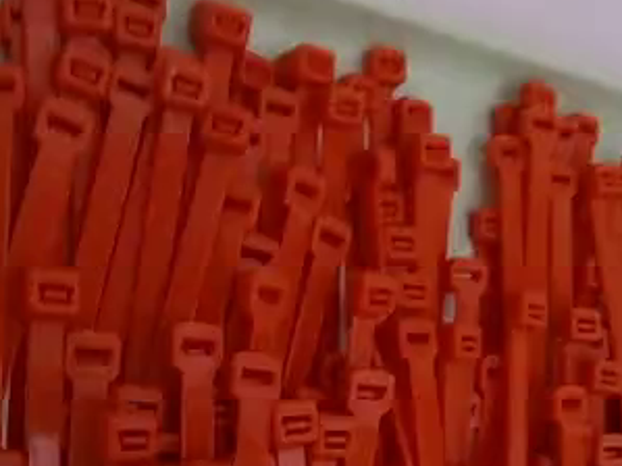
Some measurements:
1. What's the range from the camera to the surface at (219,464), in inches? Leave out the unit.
5.4
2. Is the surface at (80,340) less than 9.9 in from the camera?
Yes.
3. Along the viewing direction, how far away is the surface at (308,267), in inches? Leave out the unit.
6.5
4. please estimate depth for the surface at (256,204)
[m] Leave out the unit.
0.160
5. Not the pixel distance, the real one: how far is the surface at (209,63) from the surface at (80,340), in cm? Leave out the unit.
6.3
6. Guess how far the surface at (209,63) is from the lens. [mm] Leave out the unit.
168
